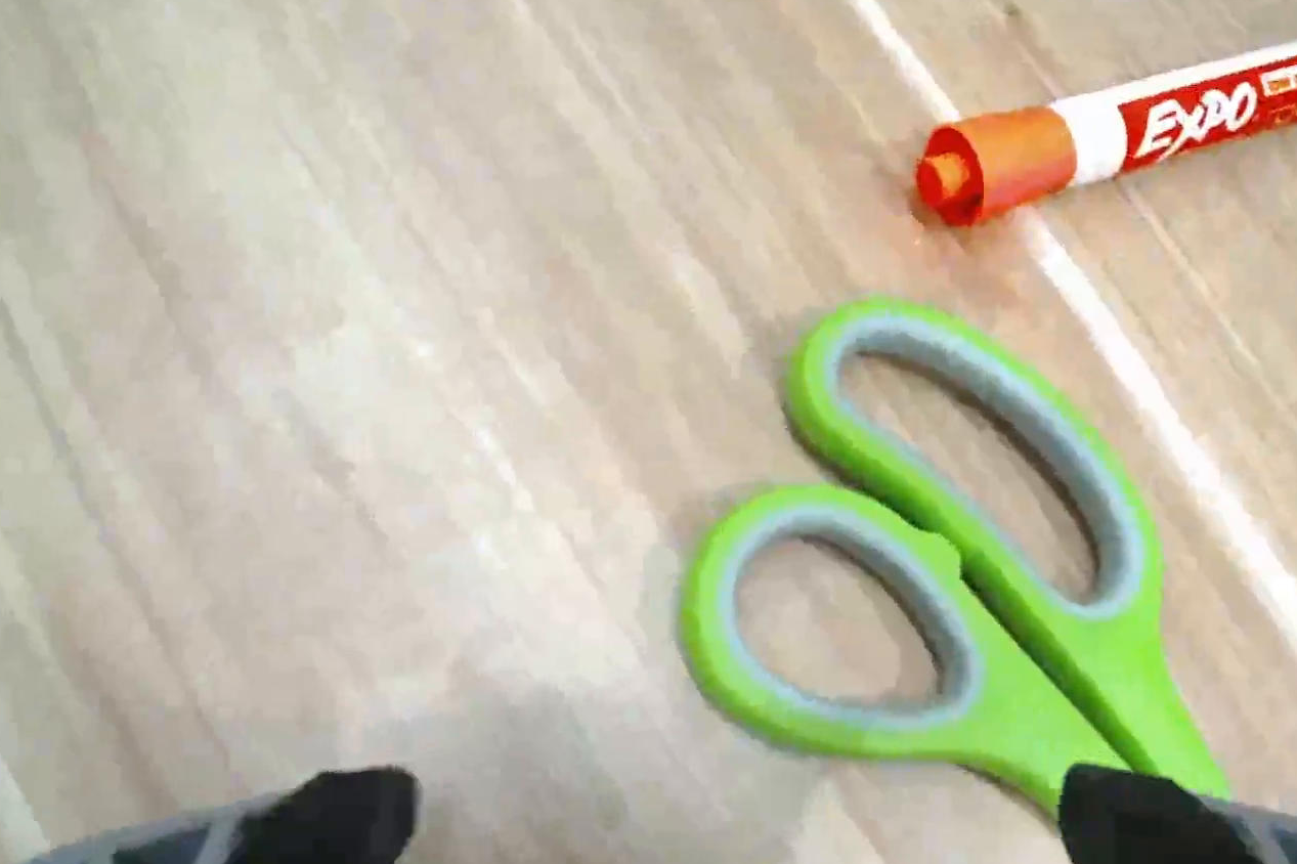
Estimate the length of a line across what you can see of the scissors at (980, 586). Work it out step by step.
Actual size ~ 6.6 cm
Endpoints: (936, 759), (1036, 374)
Size in the image = sqrt((1036 - 936)**2 + (759 - 374)**2) = 398 px
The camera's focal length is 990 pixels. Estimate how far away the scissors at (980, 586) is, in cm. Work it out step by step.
Depth = focal length * actual size / size in the image = 990 * 6.6 / 398 = 16.4 cm
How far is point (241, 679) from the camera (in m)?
0.14
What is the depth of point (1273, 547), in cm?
18.3
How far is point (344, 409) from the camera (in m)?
0.15
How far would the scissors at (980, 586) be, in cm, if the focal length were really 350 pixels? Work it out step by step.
Depth = focal length * actual size / size in the image = 350 * 6.6 / 398 = 5.8 cm
